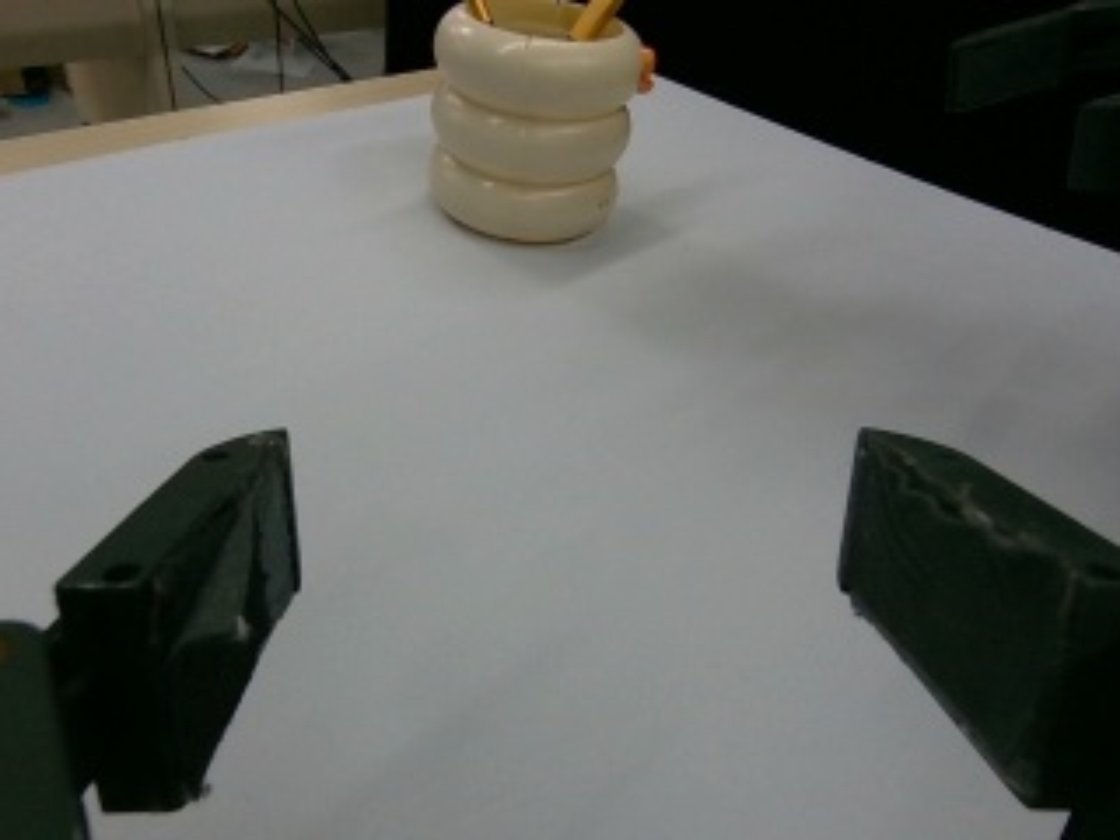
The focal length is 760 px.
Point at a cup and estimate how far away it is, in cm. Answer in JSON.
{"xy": [533, 92], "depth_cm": 34.0}
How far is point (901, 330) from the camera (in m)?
0.379
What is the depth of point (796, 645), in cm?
23.0
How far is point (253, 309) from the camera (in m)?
0.326
